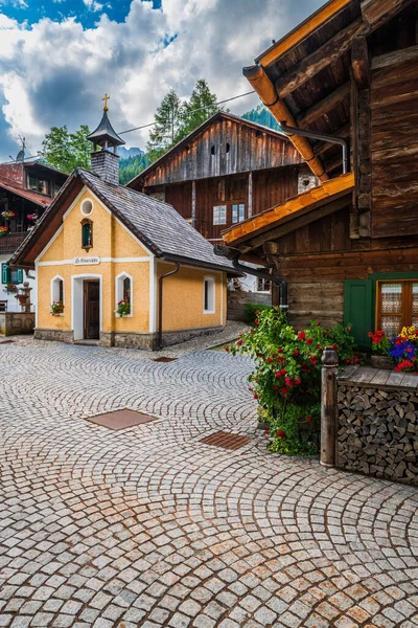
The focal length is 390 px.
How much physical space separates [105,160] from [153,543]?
15881 mm

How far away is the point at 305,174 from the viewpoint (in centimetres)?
2169

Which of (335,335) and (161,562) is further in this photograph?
(335,335)

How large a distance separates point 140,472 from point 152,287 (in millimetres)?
9578

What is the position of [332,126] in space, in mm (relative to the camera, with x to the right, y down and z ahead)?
(1950, -2955, 6184)

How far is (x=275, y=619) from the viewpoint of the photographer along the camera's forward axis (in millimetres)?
2363

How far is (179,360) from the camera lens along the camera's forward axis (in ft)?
38.9

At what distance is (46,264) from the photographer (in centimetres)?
1628

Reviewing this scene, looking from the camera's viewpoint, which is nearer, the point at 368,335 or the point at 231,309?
the point at 368,335

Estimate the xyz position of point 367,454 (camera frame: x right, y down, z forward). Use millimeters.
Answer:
(1742, 1547, 4320)

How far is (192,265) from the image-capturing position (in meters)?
15.0

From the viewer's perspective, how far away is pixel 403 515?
352cm

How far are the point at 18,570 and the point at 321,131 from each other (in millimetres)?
6692

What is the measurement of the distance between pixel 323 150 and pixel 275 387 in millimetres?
4462

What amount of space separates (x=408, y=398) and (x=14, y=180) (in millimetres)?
36229

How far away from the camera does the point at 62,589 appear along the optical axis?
2572mm

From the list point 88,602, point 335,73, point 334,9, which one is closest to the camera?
point 88,602

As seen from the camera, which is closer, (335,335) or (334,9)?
(334,9)

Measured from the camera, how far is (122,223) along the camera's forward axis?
13859mm

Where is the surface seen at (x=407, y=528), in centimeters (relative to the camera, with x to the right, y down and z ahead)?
(168, 181, 333)

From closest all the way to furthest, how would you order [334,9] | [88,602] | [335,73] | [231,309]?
[88,602], [334,9], [335,73], [231,309]

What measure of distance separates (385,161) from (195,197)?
2109 centimetres

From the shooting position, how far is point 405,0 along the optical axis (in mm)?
3771
